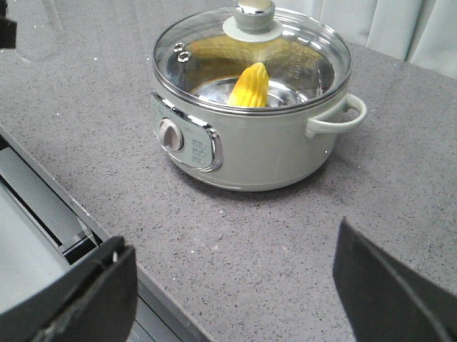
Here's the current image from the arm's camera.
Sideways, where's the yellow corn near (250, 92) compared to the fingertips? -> Right 2.5 cm
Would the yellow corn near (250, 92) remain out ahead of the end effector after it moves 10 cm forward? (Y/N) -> Y
